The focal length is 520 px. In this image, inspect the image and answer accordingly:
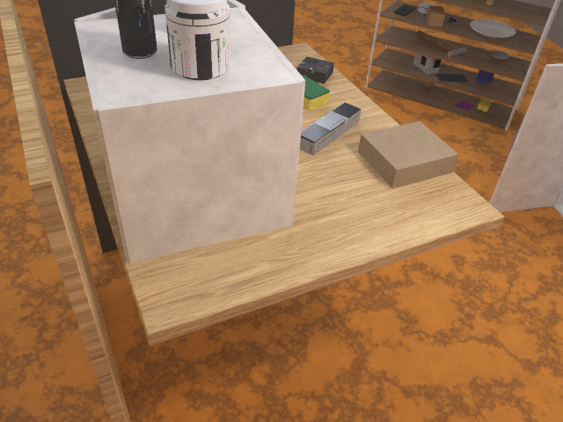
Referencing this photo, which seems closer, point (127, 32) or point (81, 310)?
point (81, 310)

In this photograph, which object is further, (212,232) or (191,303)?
(212,232)

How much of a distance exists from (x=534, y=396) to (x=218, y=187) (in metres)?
1.253

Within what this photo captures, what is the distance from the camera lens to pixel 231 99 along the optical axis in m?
0.746

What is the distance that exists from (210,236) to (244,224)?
6.4cm

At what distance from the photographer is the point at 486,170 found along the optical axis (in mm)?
2393

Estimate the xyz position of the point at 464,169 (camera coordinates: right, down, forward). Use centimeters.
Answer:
(83.9, -19.2, 239.5)

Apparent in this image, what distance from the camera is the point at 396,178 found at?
1045mm

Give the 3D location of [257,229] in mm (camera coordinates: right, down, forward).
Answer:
(-43, 34, 937)

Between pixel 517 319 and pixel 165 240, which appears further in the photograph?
pixel 517 319

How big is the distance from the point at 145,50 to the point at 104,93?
118 mm

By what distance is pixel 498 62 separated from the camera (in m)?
2.623

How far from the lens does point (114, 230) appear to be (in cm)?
93.3

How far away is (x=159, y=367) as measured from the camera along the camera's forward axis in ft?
5.118

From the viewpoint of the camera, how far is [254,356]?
160.3 centimetres

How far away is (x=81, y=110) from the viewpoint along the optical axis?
122.9 cm

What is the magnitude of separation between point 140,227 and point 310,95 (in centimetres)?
60.4
